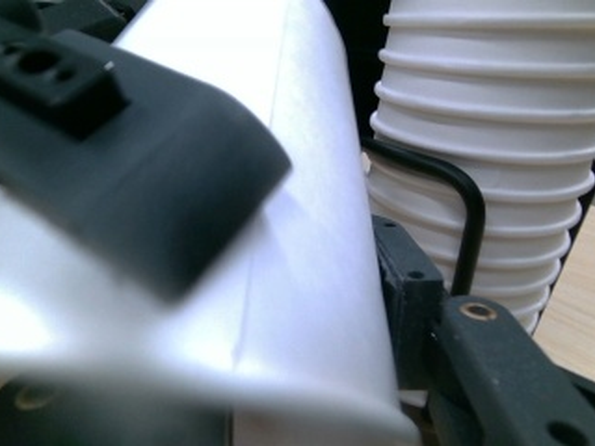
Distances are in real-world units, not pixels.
1. Report the point-to-point distance between point (525, 240) and point (409, 287).
9.1 cm
2. Estimate depth: point (409, 287).
8.1 cm
3. Less than 4 cm from the camera: is that where point (339, 244) is?
no
4. Measure how far point (553, 47) and point (454, 155) are from each other.
4.1 cm
5. Please tell me the depth of point (543, 54) as seen from the camera.
12.5 cm
